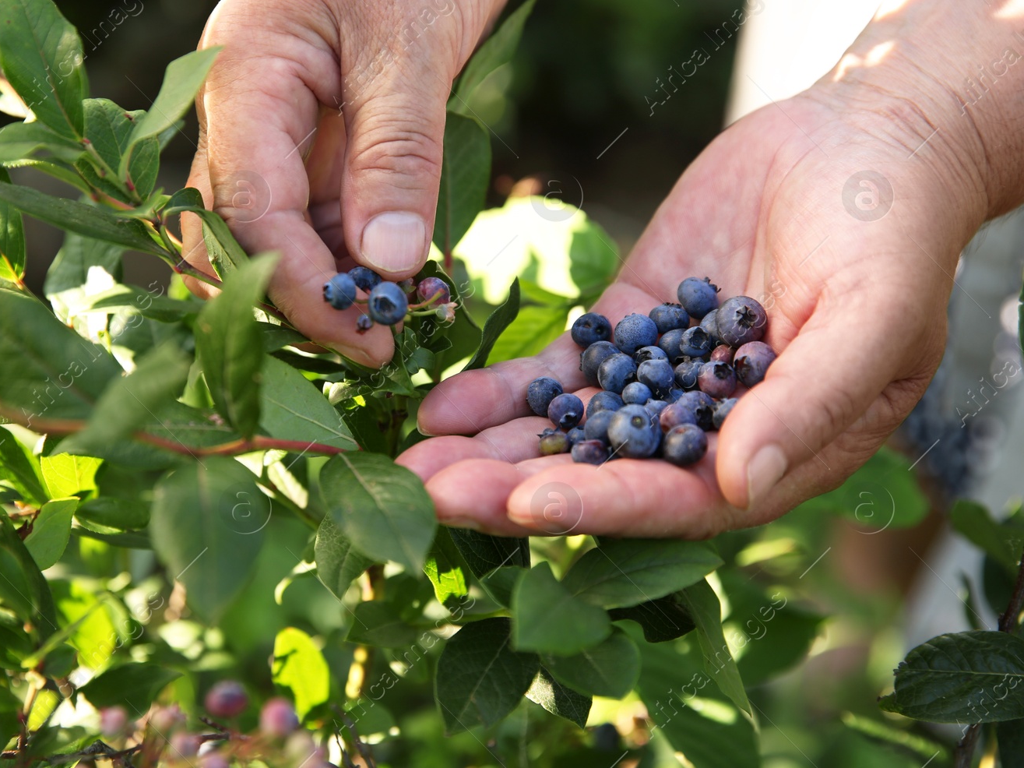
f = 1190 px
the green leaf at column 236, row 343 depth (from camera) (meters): 0.262
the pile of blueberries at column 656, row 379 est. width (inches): 2.1
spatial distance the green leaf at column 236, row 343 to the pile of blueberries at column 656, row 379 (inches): 6.9
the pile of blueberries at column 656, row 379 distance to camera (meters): 0.389
